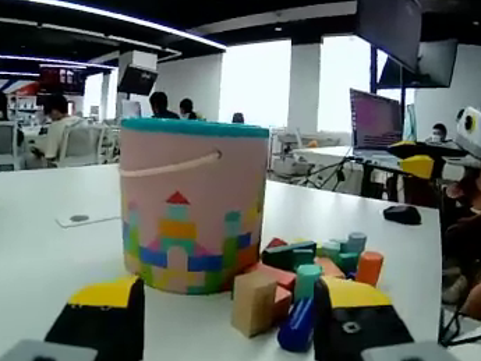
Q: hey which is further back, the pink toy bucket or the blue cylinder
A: The pink toy bucket.
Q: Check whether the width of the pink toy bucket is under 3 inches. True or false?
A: False.
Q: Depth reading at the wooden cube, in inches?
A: 9.6 inches.
